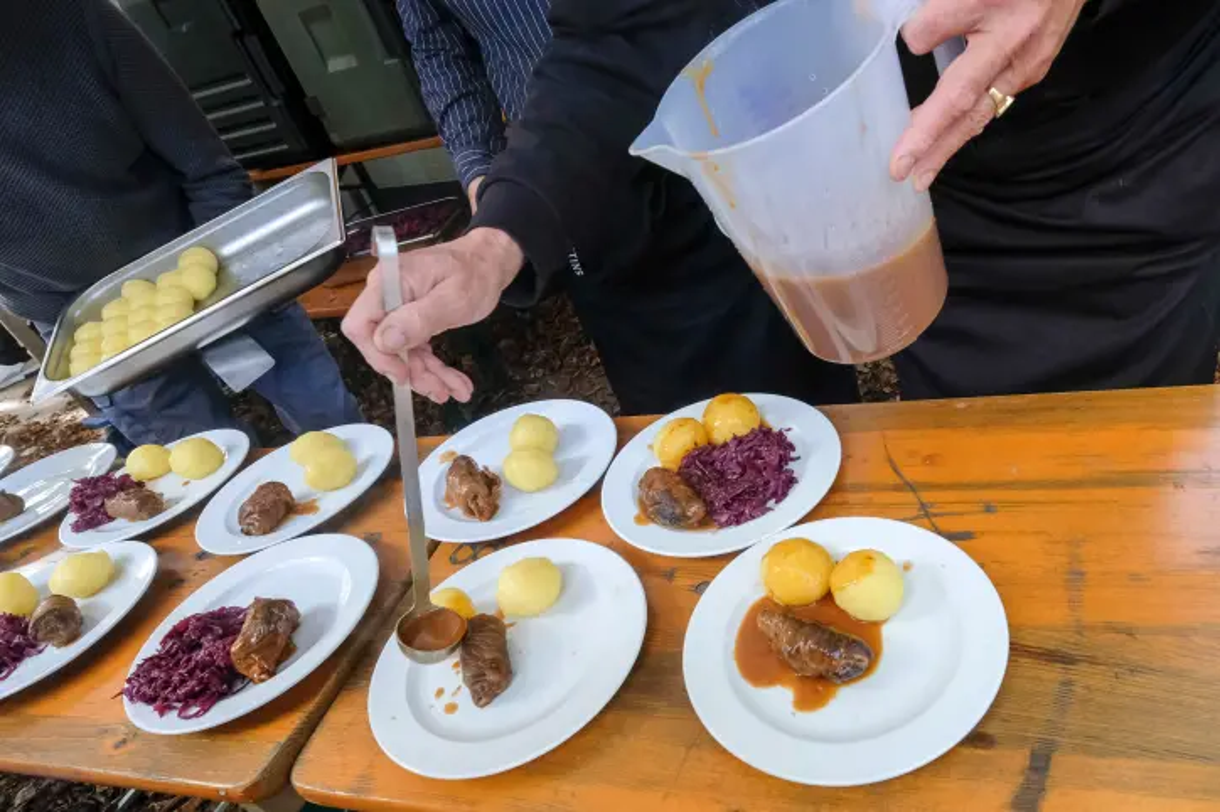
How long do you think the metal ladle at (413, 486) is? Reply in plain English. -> I'd put the metal ladle at (413, 486) at 35.4 cm.
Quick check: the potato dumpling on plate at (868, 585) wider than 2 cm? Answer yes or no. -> Yes
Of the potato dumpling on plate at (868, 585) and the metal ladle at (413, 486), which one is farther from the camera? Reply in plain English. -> The metal ladle.
